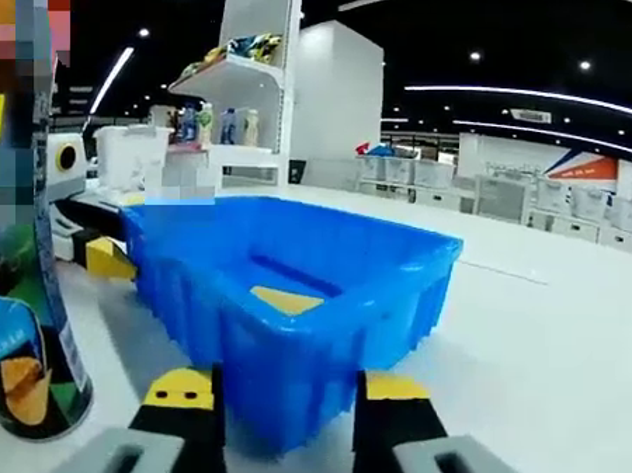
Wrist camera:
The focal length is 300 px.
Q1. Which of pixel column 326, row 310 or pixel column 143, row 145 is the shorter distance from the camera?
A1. pixel column 326, row 310

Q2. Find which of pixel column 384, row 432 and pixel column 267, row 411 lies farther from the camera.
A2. pixel column 267, row 411

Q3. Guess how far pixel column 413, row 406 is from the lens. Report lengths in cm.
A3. about 7.7 cm

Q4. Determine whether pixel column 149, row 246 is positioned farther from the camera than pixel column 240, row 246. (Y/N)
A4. N

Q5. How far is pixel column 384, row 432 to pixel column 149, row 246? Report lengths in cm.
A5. about 14.8 cm

